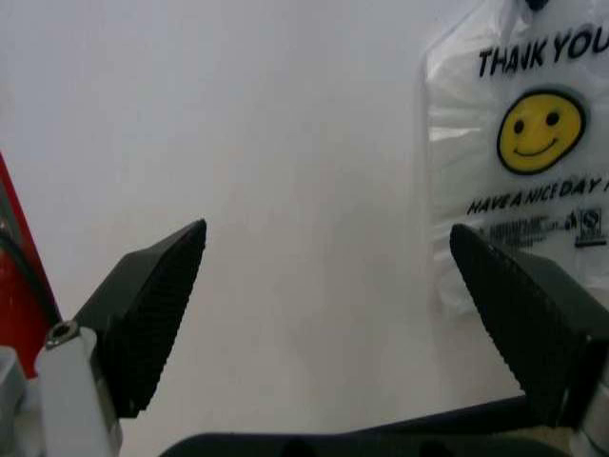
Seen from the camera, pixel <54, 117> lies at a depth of 458 millimetres.
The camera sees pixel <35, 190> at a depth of 483 millimetres.
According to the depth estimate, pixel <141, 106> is 454 millimetres from the camera.
